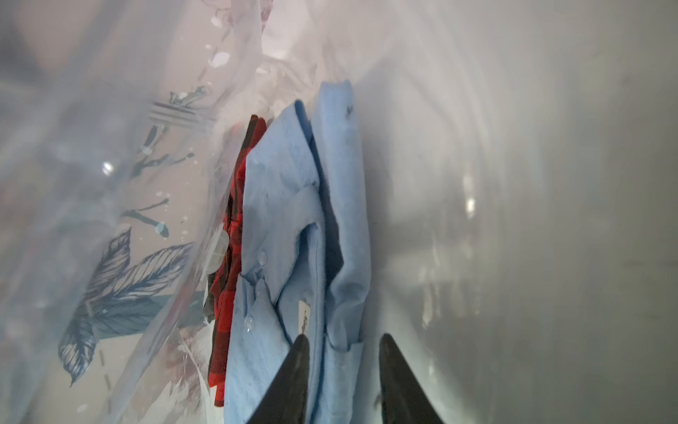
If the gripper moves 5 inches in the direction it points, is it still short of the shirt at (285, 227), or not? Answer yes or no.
No.
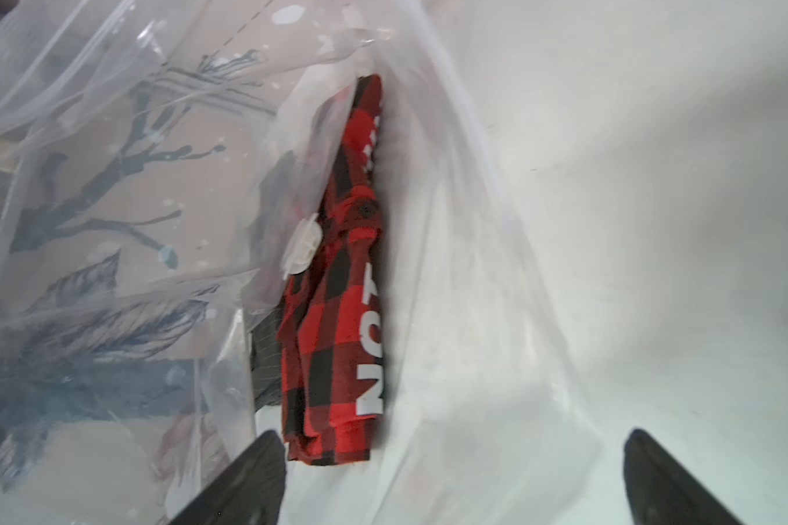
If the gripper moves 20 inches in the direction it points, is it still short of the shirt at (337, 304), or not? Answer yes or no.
No.
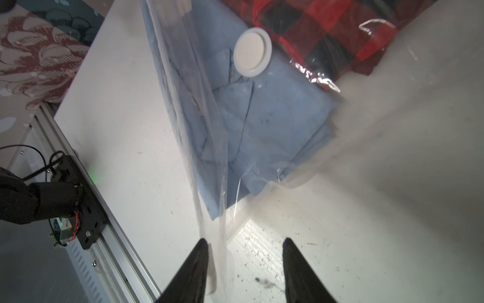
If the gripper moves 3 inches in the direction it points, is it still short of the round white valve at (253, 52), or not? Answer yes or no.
Yes.
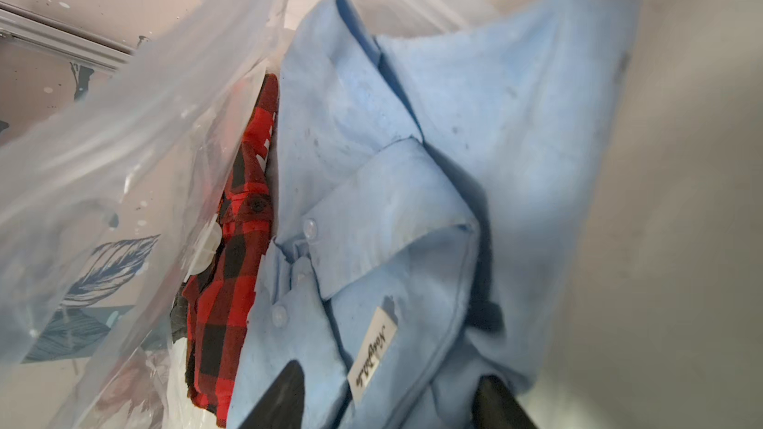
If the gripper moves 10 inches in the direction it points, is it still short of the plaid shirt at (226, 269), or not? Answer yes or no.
No.
